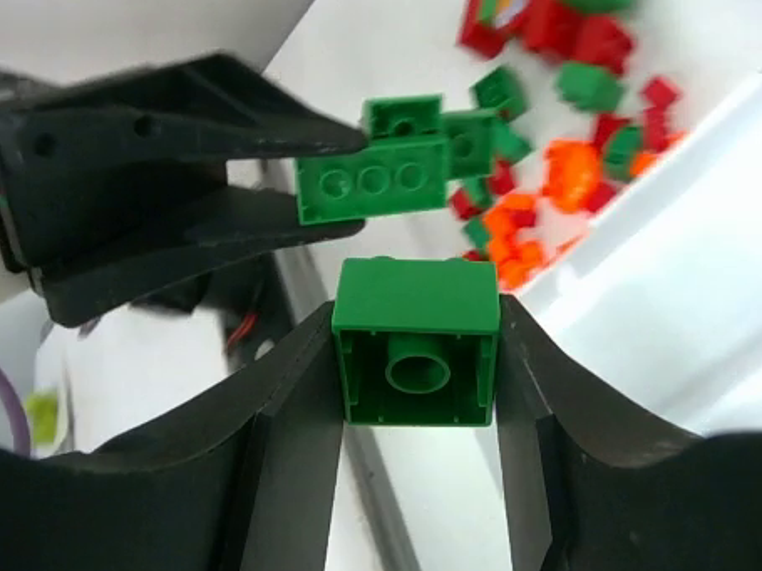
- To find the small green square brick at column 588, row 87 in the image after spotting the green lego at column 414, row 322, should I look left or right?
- right
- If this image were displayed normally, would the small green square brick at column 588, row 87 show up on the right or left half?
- right
